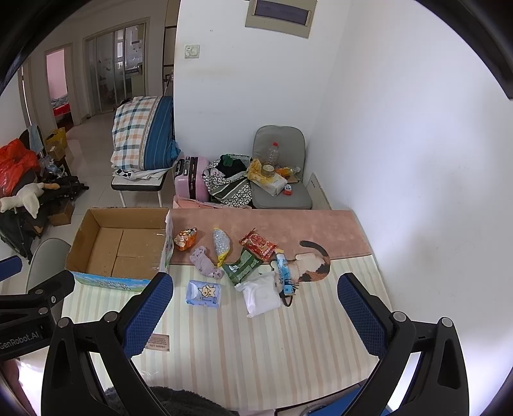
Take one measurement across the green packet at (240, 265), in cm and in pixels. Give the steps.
True size ≈ 10.7 cm
Endpoints: (228, 277), (253, 254)
Size in pixels = √((253 − 228)² + (277 − 254)²) = 34 px
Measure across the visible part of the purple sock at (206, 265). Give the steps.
True size ≈ 11.2 cm
Endpoints: (194, 250), (217, 279)
Size in pixels = √((217 − 194)² + (279 − 250)²) = 37 px
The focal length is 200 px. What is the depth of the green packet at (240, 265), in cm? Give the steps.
Distance = focal length × true size / size in pixels = 200 × 10.7 / 34 = 62.9 cm
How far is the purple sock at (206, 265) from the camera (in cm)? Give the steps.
Distance = focal length × true size / size in pixels = 200 × 11.2 / 37 = 60.5 cm
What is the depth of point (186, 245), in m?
0.604
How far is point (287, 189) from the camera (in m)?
1.300
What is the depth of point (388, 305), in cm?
56.0
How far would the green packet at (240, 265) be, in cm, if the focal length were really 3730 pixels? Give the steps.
Distance = focal length × true size / size in pixels = 3730 × 10.7 / 34 = 1173.9 cm
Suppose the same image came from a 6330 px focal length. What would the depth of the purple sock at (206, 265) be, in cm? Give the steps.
Distance = focal length × true size / size in pixels = 6330 × 11.2 / 37 = 1916.1 cm
